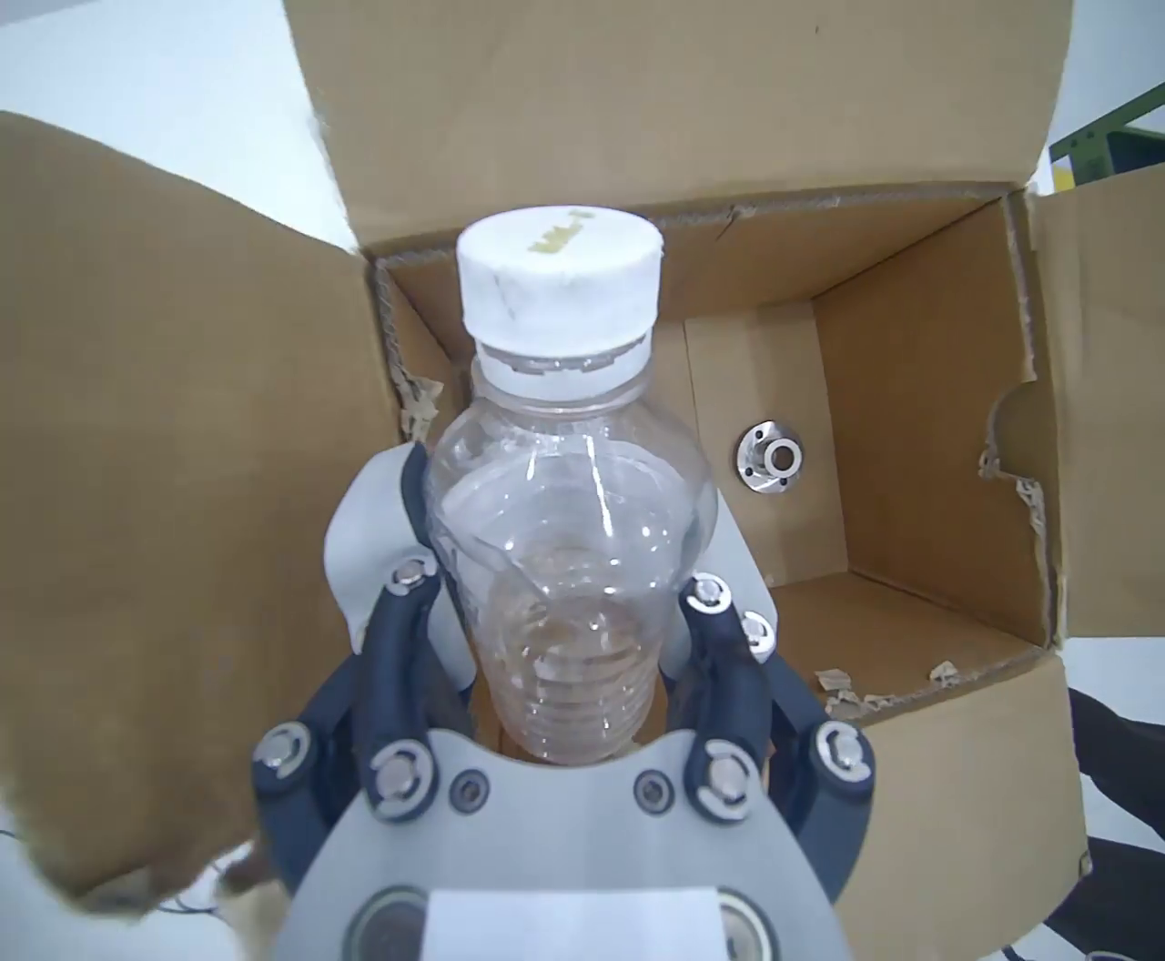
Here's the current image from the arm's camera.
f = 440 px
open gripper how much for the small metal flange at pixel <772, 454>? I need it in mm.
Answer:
55
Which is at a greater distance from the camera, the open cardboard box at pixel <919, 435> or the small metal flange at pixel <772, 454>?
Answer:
small metal flange
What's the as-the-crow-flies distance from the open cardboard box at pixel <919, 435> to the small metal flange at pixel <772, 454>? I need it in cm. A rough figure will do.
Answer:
10
